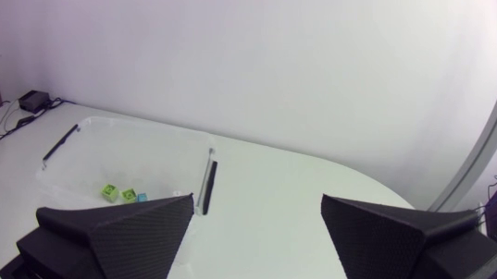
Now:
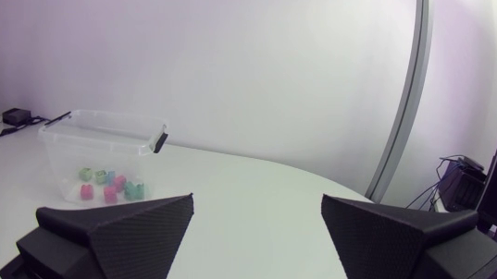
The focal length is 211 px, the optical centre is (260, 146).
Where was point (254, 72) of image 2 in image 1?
[329, 55]
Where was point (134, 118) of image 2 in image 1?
[167, 132]
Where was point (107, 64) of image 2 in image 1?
[131, 37]
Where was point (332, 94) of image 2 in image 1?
[414, 94]
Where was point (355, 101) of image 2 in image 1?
[435, 104]
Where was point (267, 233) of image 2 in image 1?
out of view
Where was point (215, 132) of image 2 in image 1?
[272, 124]
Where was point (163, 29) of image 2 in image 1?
out of view
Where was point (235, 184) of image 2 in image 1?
[296, 203]
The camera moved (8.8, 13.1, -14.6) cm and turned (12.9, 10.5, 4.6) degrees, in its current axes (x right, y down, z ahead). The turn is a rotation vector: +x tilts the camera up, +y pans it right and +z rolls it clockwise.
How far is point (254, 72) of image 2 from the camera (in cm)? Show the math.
Same point in image 1: (329, 55)
Lens distortion: too large to triangulate
Depth: about 71.0 cm
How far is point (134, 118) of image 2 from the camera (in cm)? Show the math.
Same point in image 1: (167, 132)
Lens distortion: too large to triangulate
Depth: about 44.5 cm
